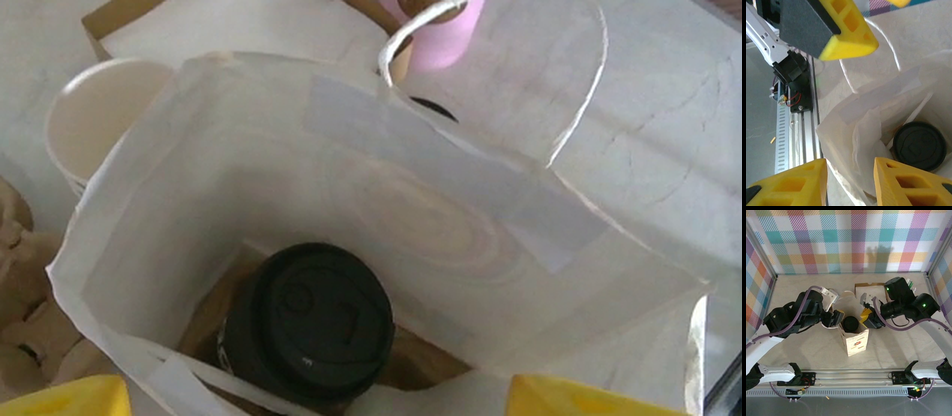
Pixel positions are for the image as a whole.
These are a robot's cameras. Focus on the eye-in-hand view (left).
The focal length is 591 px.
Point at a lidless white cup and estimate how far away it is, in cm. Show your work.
Location: (108, 123)
Edge pixels: (54, 163), (135, 58)
Size in pixels = √((135 − 54)² + (163 − 58)²) = 133 px
Actual size ≈ 7.7 cm
Depth = focal length × actual size / size in pixels = 591 × 7.7 / 133 = 34.2 cm
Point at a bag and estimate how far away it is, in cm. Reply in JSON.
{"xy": [441, 199], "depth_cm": 27.0}
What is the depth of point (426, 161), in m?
0.254
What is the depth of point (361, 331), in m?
0.315
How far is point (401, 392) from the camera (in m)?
0.388
